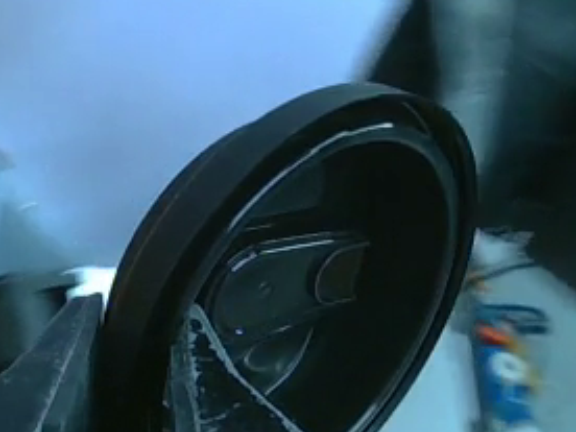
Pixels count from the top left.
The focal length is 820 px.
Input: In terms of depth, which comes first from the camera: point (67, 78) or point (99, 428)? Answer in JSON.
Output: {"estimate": "point (99, 428)"}
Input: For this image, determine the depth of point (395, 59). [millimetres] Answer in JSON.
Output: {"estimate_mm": 254}
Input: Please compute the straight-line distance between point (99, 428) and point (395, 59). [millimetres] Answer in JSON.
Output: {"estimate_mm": 164}
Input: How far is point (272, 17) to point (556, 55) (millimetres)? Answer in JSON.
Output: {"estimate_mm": 514}
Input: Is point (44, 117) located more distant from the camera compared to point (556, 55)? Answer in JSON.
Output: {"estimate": true}
